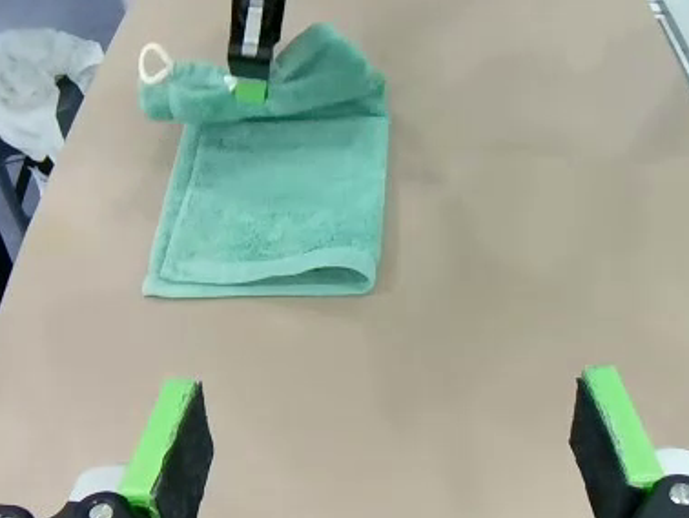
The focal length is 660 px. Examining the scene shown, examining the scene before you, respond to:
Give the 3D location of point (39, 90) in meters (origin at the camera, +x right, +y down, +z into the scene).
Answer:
(-0.675, -0.357, 1.317)

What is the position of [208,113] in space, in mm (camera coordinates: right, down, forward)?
(-109, -114, 513)

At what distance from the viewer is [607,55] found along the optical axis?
1.960ft

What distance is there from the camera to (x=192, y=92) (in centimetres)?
49.4

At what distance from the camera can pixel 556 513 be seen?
366 millimetres

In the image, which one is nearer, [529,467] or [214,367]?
[529,467]

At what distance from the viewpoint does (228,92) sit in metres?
0.495

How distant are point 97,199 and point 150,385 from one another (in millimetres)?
188

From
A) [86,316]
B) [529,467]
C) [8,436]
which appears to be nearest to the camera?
[529,467]

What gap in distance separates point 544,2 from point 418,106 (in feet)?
0.730

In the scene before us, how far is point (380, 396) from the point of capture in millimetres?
421

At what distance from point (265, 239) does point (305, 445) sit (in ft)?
0.541

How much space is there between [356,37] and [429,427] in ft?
1.321

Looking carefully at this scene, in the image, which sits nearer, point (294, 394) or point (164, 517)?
point (164, 517)

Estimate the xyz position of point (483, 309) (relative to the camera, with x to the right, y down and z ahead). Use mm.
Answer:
(96, 35, 452)

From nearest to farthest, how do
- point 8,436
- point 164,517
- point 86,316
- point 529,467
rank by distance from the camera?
point 164,517, point 529,467, point 8,436, point 86,316

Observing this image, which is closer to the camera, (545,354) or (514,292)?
(545,354)

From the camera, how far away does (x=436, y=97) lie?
0.576m

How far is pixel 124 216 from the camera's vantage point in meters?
0.527

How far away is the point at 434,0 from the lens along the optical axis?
0.666 metres

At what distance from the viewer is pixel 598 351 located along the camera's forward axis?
0.424m

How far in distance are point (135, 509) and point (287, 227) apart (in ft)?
1.351

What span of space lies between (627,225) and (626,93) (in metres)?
0.159
